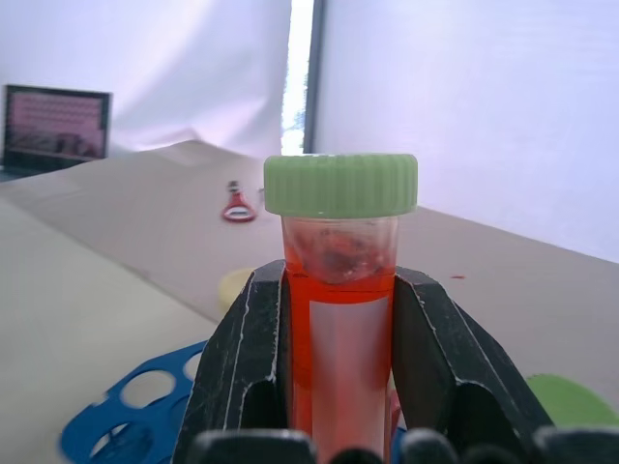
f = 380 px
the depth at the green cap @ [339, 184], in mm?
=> 73 millimeters
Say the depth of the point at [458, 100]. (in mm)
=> 784 millimeters
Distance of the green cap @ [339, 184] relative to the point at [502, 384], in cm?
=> 4.3 centimeters
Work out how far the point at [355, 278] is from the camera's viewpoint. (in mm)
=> 80 millimeters
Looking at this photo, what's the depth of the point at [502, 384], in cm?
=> 5.8 centimeters
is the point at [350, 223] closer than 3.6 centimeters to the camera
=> no
